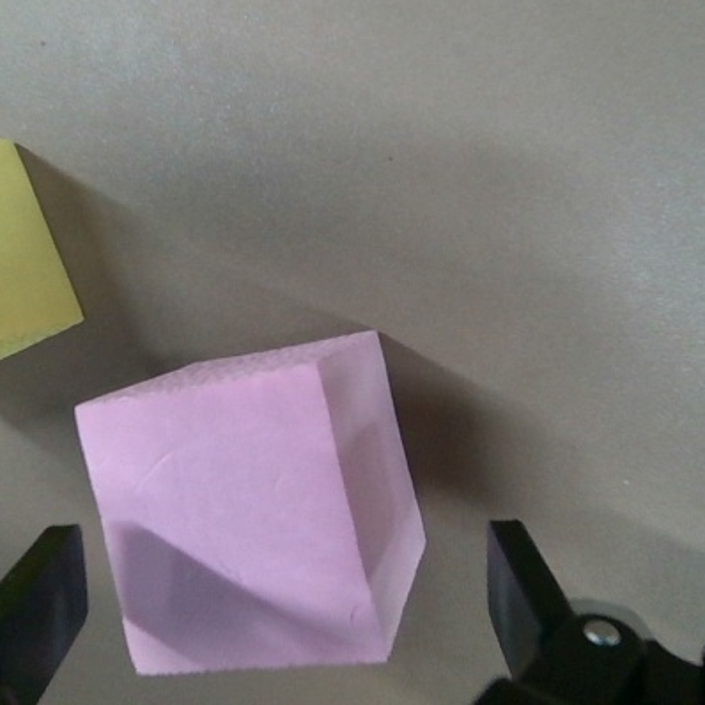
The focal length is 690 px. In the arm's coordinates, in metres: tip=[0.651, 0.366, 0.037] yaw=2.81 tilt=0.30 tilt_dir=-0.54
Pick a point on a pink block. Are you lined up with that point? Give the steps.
Pink block: at (255, 502)
Going straight down, the gripper lands at: (288, 532)
Error right in the picture ≈ 0.001 m
Error up in the picture ≈ 0.015 m
Picture right, in the arm's axes = (cos(yaw), sin(yaw)) = (cos(2.81), sin(2.81)) = (-0.946, 0.326)
Picture up, in the arm's axes = (-sin(yaw), cos(yaw)) = (-0.326, -0.946)
Move = error right × picture right + error up × picture up = 0.001 × (-0.946, 0.326) + 0.015 × (-0.326, -0.946) = (-0.006, -0.014) m
New position = tip + move = (0.651, 0.366) + (-0.006, -0.014) = (0.645, 0.352) m
Distance to move = √((-0.006)² + (-0.014)²) = 0.015 m
Lined up (within 0.02 m)? 0.015 < 0.02, so yes
